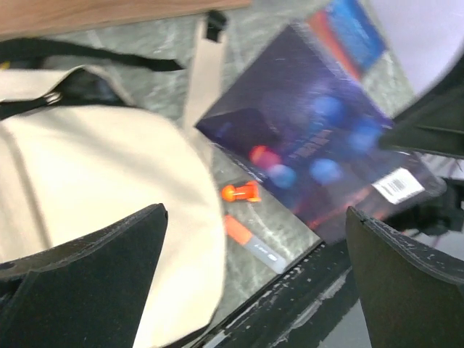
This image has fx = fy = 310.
In the pointing direction, the distance still to close between the jaws and the black strap at (17, 50) is 23.4 centimeters.
To reach the bag at (75, 157), the hand has to go left.
In the photo, the black strap at (17, 50) is found to the left of the gripper.
The bag at (75, 157) appears at a camera distance of 28.8 centimeters.
